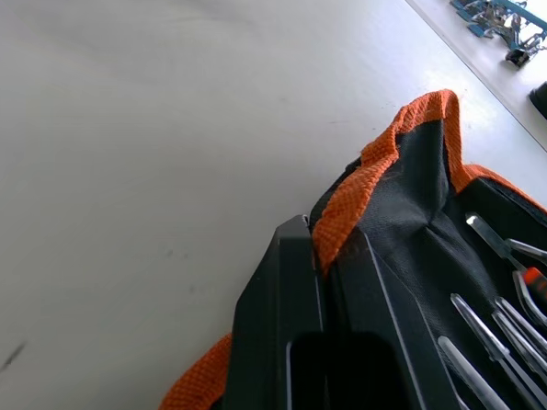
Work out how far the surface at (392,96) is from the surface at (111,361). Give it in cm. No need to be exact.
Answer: Approx. 20 cm.
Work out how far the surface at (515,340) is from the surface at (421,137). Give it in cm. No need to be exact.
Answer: Approx. 8 cm.
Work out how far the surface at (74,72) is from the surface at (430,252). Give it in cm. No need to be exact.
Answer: Approx. 15 cm.
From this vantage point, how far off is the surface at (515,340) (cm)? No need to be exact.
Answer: Approx. 13 cm.
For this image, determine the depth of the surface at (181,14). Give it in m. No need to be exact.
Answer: Approx. 0.18 m.
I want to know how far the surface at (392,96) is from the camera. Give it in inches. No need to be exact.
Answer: Approx. 9 in.
